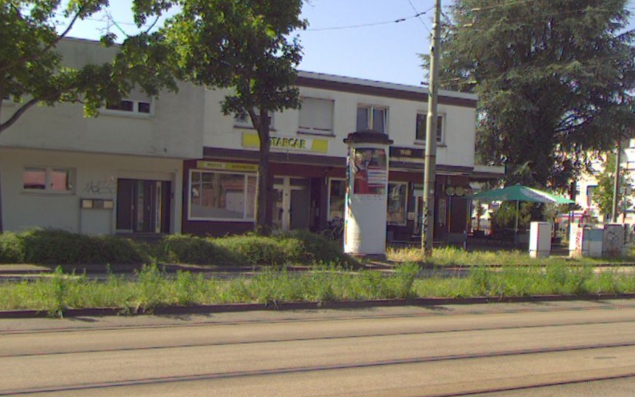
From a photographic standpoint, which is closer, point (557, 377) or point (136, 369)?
point (136, 369)

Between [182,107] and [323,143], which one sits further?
[323,143]

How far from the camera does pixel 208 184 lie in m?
38.9

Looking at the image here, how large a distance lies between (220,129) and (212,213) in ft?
12.5

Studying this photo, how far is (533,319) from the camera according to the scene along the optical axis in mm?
12085

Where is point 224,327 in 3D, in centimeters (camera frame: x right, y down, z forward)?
(-119, 158, 993)

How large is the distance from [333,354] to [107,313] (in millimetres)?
3516

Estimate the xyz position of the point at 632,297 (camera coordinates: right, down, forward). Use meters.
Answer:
(6.25, 1.89, 15.86)

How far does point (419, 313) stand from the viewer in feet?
39.9

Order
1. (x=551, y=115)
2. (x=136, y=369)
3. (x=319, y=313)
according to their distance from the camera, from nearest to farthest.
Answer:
(x=136, y=369) < (x=319, y=313) < (x=551, y=115)

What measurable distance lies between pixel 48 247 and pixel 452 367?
1428 cm

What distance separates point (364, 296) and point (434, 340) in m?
3.53

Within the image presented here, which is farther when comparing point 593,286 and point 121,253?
point 121,253

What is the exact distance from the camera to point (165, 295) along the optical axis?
11314 mm

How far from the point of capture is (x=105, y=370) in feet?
23.0

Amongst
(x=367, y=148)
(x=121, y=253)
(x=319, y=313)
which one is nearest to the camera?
(x=319, y=313)

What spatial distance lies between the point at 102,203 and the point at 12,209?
3372 mm

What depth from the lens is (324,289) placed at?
41.9 feet

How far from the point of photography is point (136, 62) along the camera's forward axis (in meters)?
20.1

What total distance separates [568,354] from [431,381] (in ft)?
8.37

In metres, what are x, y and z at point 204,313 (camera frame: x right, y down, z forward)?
(-1.58, 1.54, 10.89)

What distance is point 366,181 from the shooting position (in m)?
26.0

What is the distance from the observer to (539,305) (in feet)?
45.3
